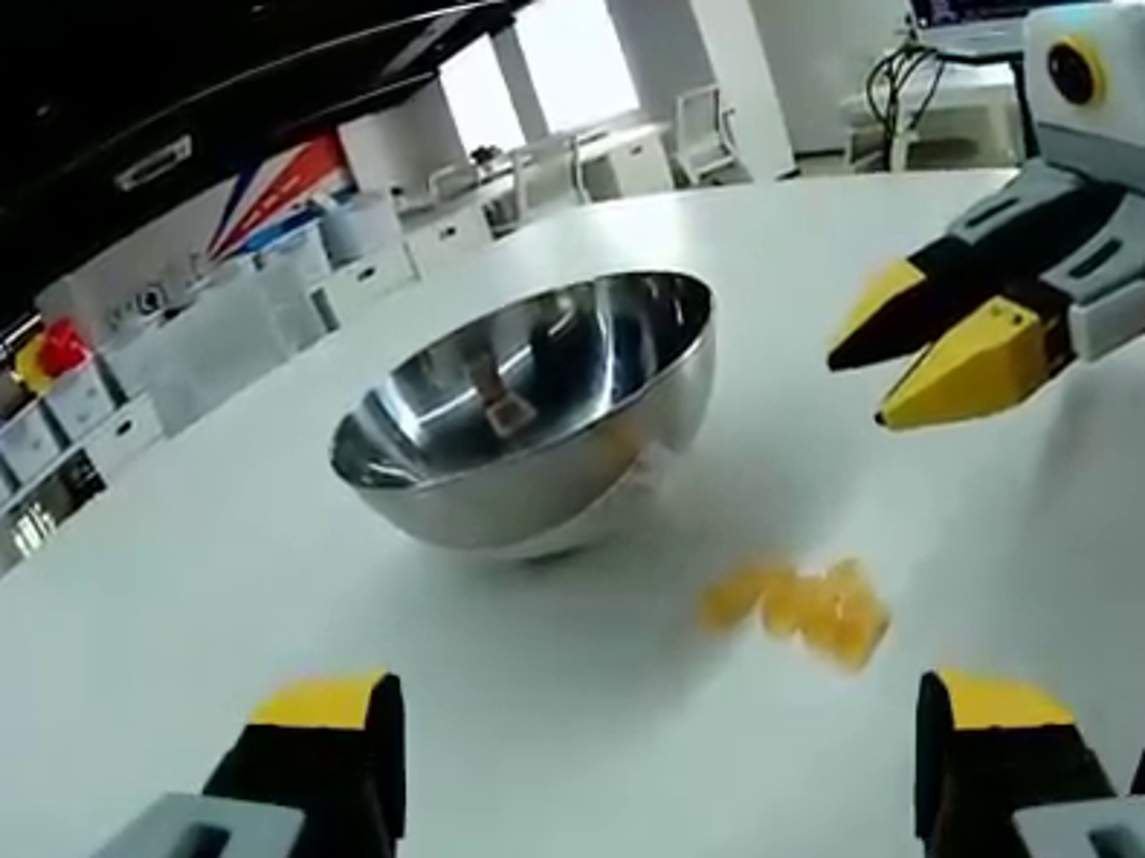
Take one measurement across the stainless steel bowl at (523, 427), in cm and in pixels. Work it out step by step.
Physical span ≈ 14.7 cm
Edge pixels: (376, 509), (713, 340)
Span in pixels = √((713 − 376)² + (509 − 340)²) = 377 px
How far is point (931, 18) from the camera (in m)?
0.70
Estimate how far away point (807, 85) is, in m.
4.15
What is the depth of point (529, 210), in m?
2.59
